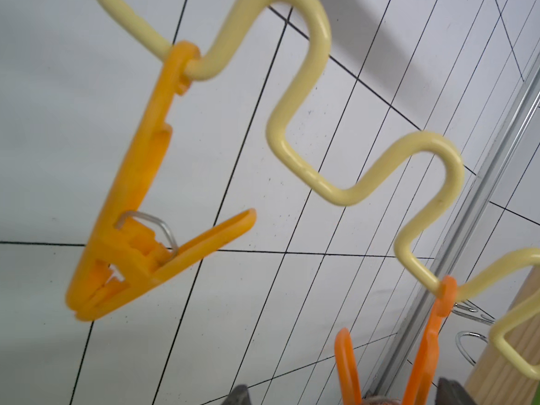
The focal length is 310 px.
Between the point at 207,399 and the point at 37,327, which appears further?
the point at 207,399

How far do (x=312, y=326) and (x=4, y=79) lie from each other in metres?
0.329

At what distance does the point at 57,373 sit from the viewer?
22.1cm

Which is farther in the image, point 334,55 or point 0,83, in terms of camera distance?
point 334,55

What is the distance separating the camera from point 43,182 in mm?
178

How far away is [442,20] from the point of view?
0.914ft

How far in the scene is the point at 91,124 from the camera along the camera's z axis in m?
0.178

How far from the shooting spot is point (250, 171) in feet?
0.775

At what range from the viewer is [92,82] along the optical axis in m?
0.171

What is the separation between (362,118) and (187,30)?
0.516 feet

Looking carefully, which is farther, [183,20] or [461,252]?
[461,252]

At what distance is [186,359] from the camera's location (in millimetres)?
278

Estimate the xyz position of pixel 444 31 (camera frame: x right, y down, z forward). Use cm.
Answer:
(17.4, -16.0, 28.7)

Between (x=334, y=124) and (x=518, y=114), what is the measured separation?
39.6 centimetres

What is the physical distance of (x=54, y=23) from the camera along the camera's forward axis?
0.156 metres

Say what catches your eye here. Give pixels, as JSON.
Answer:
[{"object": "clothes hanger", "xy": [342, 199]}]

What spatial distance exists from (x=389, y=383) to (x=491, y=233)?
0.334m

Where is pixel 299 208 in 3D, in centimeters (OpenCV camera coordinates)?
(2.8, 0.5, 28.0)
